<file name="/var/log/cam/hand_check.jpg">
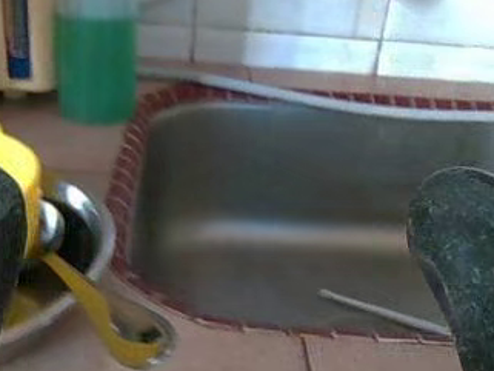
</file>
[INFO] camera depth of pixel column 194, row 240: 58.9cm
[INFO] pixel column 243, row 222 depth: 61.3cm
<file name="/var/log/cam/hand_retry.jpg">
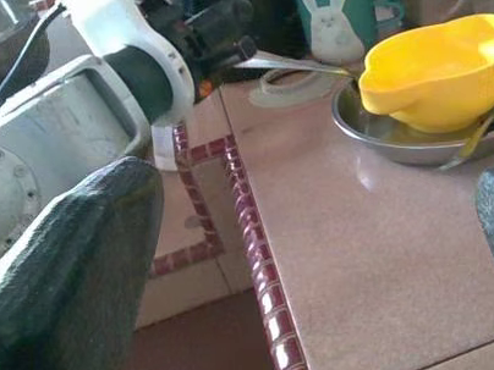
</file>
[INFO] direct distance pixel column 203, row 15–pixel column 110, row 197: 28.3cm
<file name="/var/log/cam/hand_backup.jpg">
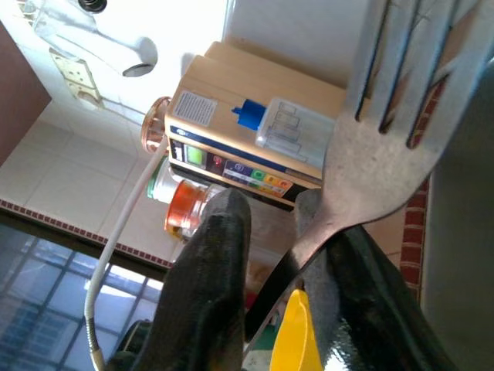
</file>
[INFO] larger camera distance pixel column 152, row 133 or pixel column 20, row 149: Pixel column 20, row 149
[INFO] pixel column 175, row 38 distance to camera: 52.5cm
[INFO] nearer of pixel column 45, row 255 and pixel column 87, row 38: Pixel column 87, row 38
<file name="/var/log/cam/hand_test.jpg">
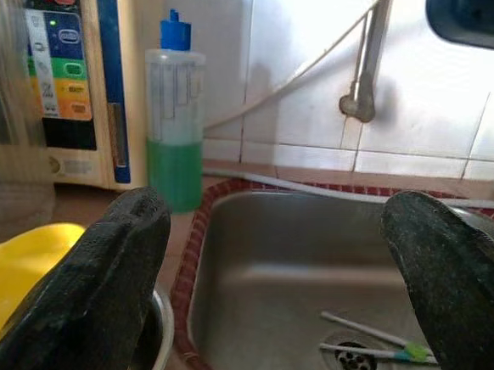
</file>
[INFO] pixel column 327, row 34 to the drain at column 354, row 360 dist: 44.7cm
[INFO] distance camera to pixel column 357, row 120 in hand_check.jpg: 58.1cm
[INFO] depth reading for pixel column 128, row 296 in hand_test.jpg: 7.3cm
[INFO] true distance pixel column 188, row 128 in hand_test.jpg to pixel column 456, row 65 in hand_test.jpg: 43.3cm
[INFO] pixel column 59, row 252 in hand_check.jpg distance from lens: 29.1cm
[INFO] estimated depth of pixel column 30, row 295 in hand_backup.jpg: 100.0cm
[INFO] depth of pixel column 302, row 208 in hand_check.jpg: 61.9cm
